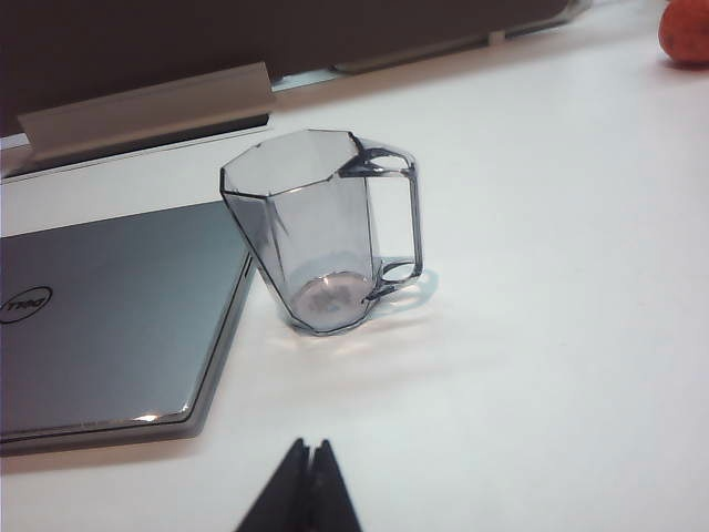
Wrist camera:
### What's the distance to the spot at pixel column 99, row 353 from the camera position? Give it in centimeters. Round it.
31 cm.

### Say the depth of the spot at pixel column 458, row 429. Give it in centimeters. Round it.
24 cm.

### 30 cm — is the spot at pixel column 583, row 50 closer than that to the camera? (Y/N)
N.

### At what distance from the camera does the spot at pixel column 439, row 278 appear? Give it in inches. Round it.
13 in.

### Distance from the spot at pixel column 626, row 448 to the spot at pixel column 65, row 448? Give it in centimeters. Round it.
28 cm.

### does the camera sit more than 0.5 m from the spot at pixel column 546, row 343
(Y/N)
N.

